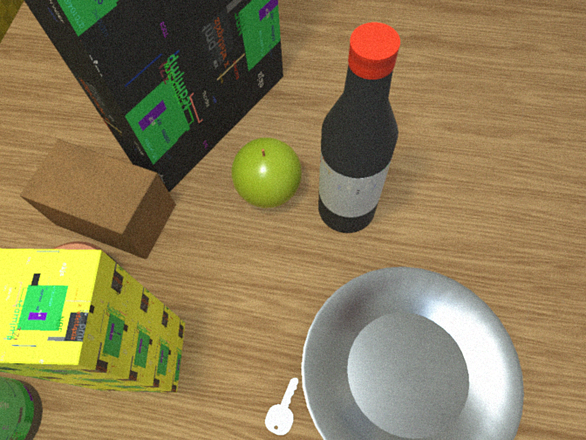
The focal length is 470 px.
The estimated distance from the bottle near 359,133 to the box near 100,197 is 24.7 cm.
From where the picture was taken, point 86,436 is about 40.9 cm away.
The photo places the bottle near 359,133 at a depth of 33.6 cm.
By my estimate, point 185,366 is 43.2 cm from the camera.
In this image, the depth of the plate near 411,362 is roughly 42.3 cm.
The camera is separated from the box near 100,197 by 42.7 cm.
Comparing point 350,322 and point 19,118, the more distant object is point 19,118.
